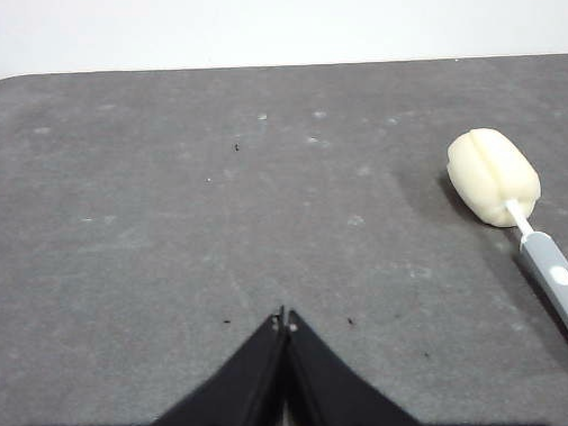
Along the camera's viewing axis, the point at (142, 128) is 0.542 m out.
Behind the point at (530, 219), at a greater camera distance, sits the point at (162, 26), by 0.302 m.
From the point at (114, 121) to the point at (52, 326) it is 0.317 m.
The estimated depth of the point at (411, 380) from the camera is 0.256 m.
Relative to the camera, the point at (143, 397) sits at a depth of 0.250 m.
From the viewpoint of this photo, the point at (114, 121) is 0.559 m away.
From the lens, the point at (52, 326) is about 0.293 m away.
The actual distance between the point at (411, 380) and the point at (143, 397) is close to 0.133 m.
